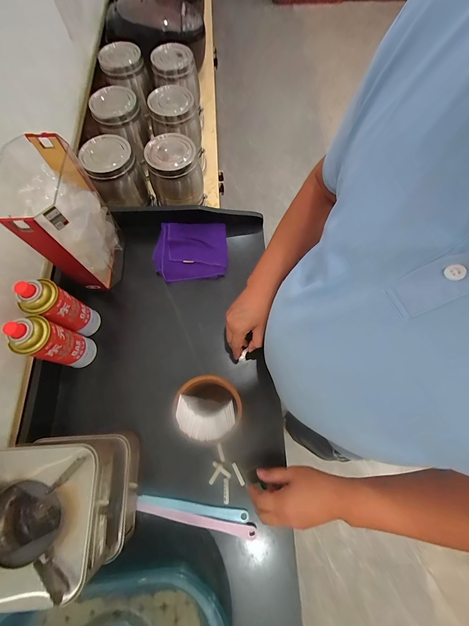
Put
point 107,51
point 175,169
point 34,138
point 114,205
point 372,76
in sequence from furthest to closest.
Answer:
1. point 107,51
2. point 114,205
3. point 175,169
4. point 34,138
5. point 372,76

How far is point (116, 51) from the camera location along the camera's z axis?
0.785m

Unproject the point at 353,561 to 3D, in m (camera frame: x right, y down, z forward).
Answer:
(0.503, 1.050, 1.071)

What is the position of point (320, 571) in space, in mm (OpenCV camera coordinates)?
(358, 1083, 1061)

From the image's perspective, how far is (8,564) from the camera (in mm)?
328

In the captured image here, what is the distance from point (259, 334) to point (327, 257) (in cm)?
24.0

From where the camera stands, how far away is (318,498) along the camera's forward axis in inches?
14.48

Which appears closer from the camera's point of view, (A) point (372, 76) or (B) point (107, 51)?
(A) point (372, 76)

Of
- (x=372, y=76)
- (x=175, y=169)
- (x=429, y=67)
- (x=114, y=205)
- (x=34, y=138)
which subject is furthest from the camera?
(x=114, y=205)

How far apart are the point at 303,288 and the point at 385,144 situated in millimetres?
176

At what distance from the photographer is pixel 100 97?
714mm

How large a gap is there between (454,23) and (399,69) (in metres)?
0.036

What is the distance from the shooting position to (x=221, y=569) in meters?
0.465

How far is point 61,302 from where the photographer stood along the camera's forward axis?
0.447 metres

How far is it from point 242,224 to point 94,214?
33.8 cm

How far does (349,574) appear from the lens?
105.3 centimetres

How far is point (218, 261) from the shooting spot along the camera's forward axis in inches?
24.73

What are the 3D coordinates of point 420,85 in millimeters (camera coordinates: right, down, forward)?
(133, -163, 181)

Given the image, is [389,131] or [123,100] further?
[123,100]

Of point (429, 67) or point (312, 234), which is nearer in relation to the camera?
point (429, 67)

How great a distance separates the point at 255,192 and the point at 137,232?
5.094 ft

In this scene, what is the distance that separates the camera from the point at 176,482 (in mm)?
483
